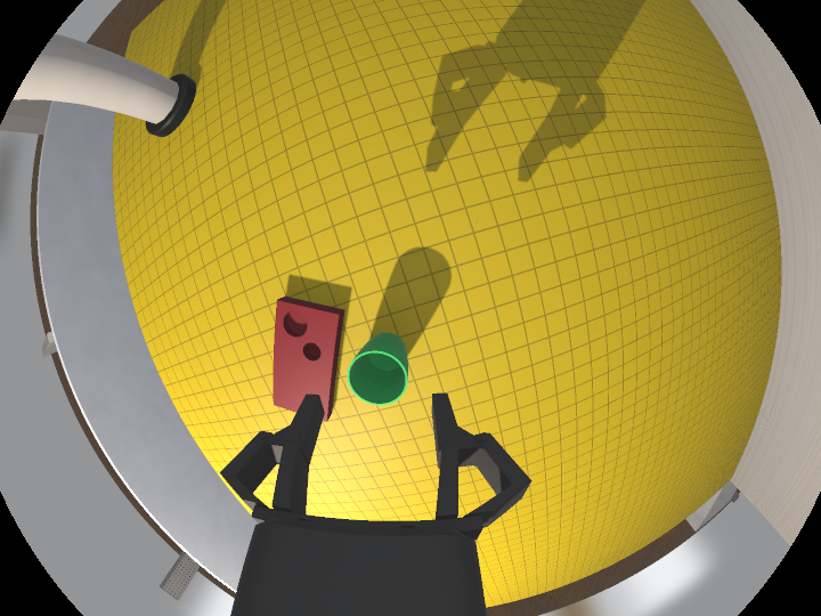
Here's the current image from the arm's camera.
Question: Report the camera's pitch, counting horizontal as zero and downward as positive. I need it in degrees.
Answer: Approx. 77°.

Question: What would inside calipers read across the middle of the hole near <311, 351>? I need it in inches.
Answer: Approx. 0.7 in.

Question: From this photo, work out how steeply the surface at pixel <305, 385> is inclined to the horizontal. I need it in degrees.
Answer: Approx. 0°.

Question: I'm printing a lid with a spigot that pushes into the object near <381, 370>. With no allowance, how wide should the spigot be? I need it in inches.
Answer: Approx. 1.7 in.

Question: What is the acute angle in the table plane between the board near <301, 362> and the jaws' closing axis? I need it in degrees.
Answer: Approx. 76°.

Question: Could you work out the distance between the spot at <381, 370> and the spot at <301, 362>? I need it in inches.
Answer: Approx. 3.0 in.

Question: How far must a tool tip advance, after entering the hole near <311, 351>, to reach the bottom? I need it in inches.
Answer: Approx. 0.5 in.

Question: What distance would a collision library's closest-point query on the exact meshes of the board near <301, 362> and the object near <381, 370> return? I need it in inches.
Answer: Approx. 1.0 in.

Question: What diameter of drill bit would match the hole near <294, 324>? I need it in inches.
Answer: Approx. 1.0 in.

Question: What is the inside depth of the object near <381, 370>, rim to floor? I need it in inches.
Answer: Approx. 2.1 in.

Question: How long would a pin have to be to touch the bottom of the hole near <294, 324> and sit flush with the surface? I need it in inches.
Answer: Approx. 0.4 in.

